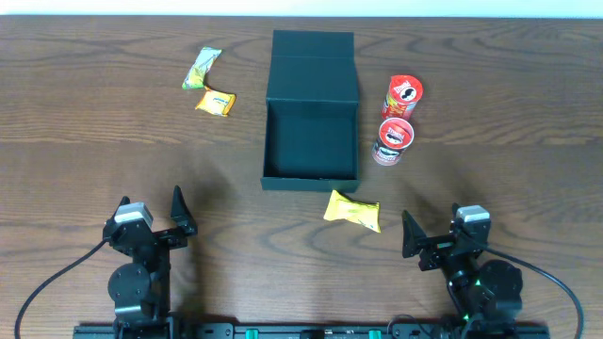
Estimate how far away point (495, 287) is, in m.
0.58
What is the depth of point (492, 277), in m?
0.58
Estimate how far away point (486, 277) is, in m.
0.58
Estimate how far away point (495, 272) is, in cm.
59.0
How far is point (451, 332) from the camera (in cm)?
68.7
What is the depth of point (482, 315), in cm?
60.4
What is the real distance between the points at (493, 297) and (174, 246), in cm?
49.3
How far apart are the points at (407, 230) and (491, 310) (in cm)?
20.1
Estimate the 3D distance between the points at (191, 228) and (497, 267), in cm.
47.1
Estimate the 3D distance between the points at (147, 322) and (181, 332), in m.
0.08
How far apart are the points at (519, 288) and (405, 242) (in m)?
0.20
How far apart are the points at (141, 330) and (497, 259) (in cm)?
52.3
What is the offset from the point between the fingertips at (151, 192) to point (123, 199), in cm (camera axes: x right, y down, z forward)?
-4.3, 1.1, -1.1
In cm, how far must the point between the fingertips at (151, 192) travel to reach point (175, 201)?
6.6
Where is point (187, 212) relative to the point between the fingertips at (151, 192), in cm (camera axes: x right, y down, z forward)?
6.5, 3.4, -0.9
